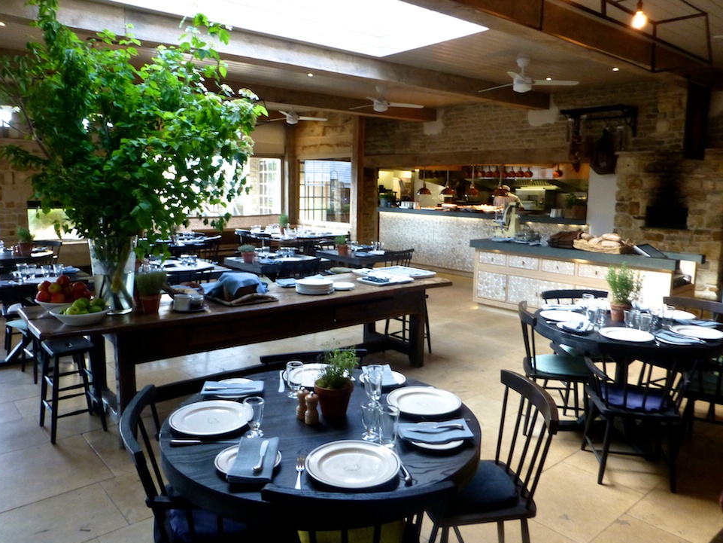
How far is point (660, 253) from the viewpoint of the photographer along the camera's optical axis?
6.42 metres

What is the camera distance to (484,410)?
4.24m

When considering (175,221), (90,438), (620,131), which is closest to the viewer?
(175,221)

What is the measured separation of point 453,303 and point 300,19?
14.5ft

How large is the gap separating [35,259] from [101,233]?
476 cm

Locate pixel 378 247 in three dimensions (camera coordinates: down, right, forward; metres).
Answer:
(-0.35, 0.25, 7.89)

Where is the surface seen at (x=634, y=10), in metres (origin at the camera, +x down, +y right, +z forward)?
(-2.60, 2.72, 5.43)

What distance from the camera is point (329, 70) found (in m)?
6.91

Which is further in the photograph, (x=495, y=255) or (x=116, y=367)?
(x=495, y=255)

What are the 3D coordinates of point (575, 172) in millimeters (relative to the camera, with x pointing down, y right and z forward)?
(-1838, 3966, 10052)

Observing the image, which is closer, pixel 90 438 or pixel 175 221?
pixel 175 221

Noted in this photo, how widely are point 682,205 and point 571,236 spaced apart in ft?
7.44

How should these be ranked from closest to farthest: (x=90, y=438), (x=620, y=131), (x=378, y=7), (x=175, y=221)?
(x=175, y=221) < (x=90, y=438) < (x=378, y=7) < (x=620, y=131)

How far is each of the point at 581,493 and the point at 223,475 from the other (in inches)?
91.1

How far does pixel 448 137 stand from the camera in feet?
37.5

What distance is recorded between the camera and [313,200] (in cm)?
1405

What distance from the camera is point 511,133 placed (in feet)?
33.7

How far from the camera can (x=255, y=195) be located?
14368 millimetres

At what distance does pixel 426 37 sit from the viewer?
6454 millimetres

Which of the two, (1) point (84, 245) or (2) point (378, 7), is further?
(1) point (84, 245)

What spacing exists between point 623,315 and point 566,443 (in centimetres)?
101

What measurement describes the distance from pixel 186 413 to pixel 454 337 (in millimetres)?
4501

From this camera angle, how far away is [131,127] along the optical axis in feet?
9.51
